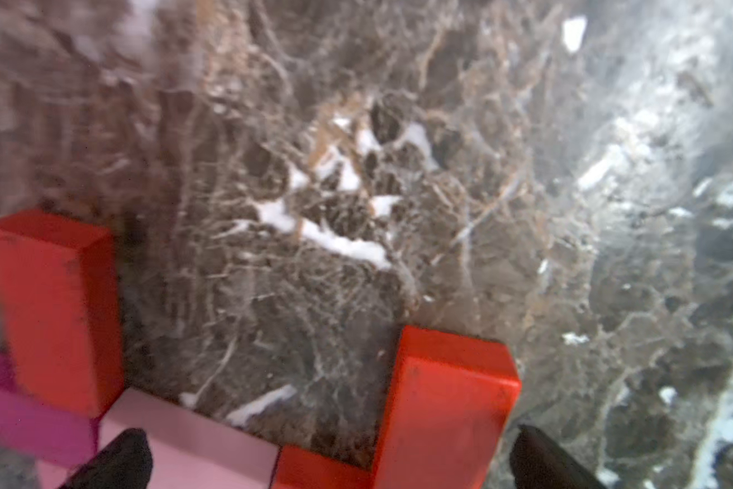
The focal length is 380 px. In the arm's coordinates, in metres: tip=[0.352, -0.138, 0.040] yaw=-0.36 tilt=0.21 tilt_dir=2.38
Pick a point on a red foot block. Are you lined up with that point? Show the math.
Red foot block: at (440, 427)
Where the gripper would land: (345, 371)
Error right in the picture ≈ 0.028 m
Error up in the picture ≈ -0.001 m
Picture right, in the arm's axes = (cos(yaw), sin(yaw)) = (cos(-0.36), sin(-0.36)) = (0.936, -0.352)
Picture up, in the arm's axes = (-sin(yaw), cos(yaw)) = (0.352, 0.936)
Move = error right × picture right + error up × picture up = 0.028 × (0.936, -0.352) + (-0.001) × (0.352, 0.936) = (0.026, -0.011) m
New position = tip + move = (0.352, -0.138) + (0.026, -0.011) = (0.378, -0.149) m
Distance to move = √(0.026² + (-0.011)²) = 0.028 m
Lined up (within 0.02 m)? 0.028 ≥ 0.02, so no
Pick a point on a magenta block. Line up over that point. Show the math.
Magenta block: at (4, 408)
Where the gripper would land: (345, 371)
Error right in the picture ≈ -0.120 m
Error up in the picture ≈ -0.021 m
Picture right, in the arm's axes = (cos(yaw), sin(yaw)) = (cos(-0.36), sin(-0.36)) = (0.936, -0.352)
Picture up, in the arm's axes = (-sin(yaw), cos(yaw)) = (0.352, 0.936)
Move = error right × picture right + error up × picture up = -0.120 × (0.936, -0.352) + (-0.021) × (0.352, 0.936) = (-0.120, 0.023) m
New position = tip + move = (0.352, -0.138) + (-0.120, 0.023) = (0.232, -0.115) m
Distance to move = √((-0.120)² + 0.023²) = 0.122 m
Lined up already (within 0.02 m)? 0.122 ≥ 0.02, so no
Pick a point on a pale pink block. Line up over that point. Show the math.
Pale pink block: at (203, 461)
Where the gripper would land: (345, 371)
Error right in the picture ≈ -0.046 m
Error up in the picture ≈ -0.029 m
Picture right, in the arm's axes = (cos(yaw), sin(yaw)) = (cos(-0.36), sin(-0.36)) = (0.936, -0.352)
Picture up, in the arm's axes = (-sin(yaw), cos(yaw)) = (0.352, 0.936)
Move = error right × picture right + error up × picture up = -0.046 × (0.936, -0.352) + (-0.029) × (0.352, 0.936) = (-0.053, -0.011) m
New position = tip + move = (0.352, -0.138) + (-0.053, -0.011) = (0.299, -0.149) m
Distance to move = √((-0.053)² + (-0.011)²) = 0.054 m
Lined up already (within 0.02 m)? 0.054 ≥ 0.02, so no
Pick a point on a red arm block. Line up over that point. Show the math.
Red arm block: at (57, 310)
Where the gripper would land: (345, 371)
Error right in the picture ≈ -0.084 m
Error up in the picture ≈ 0.022 m
Picture right, in the arm's axes = (cos(yaw), sin(yaw)) = (cos(-0.36), sin(-0.36)) = (0.936, -0.352)
Picture up, in the arm's axes = (-sin(yaw), cos(yaw)) = (0.352, 0.936)
Move = error right × picture right + error up × picture up = -0.084 × (0.936, -0.352) + 0.022 × (0.352, 0.936) = (-0.071, 0.050) m
New position = tip + move = (0.352, -0.138) + (-0.071, 0.050) = (0.281, -0.088) m
Distance to move = √((-0.071)² + 0.050²) = 0.087 m
Lined up already (within 0.02 m)? 0.087 ≥ 0.02, so no
